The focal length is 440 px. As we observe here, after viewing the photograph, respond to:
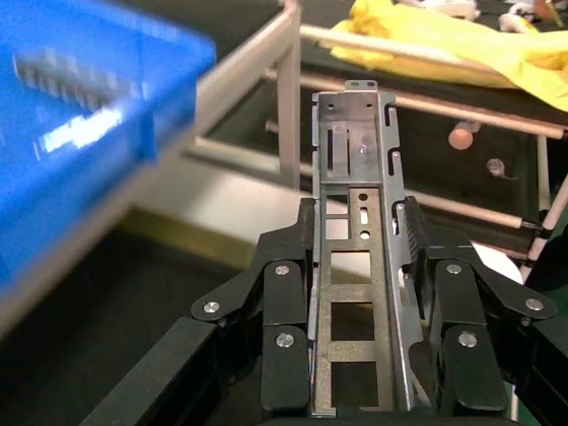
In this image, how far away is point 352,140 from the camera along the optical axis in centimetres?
18.8

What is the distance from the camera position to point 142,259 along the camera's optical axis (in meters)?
0.484

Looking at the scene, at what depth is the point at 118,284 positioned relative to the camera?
462mm

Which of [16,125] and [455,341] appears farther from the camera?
[16,125]

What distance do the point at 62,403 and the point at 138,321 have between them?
87 mm

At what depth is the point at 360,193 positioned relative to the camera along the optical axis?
173 mm

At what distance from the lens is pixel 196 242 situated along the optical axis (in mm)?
503

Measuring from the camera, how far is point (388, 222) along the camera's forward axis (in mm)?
157

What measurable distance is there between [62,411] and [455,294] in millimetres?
380

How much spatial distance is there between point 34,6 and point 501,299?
42.4 centimetres

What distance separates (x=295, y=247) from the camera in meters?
0.134

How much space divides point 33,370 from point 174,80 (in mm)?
284

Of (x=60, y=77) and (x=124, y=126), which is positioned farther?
(x=60, y=77)

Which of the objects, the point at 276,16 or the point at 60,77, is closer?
the point at 60,77

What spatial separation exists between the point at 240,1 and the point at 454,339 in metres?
0.626

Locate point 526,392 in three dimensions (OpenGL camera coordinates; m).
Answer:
(0.061, -0.045, -0.104)

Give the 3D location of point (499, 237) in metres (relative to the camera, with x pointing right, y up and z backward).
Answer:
(0.581, -0.067, -1.132)

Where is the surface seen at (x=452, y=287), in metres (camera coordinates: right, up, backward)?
(0.044, -0.019, -0.111)

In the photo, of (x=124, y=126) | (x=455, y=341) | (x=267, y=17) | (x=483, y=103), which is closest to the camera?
(x=455, y=341)

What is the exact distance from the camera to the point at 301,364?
0.303 feet

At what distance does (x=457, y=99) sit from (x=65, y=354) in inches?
34.52

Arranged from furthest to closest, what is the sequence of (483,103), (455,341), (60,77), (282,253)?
(483,103) → (60,77) → (282,253) → (455,341)

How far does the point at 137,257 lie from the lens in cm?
48.5
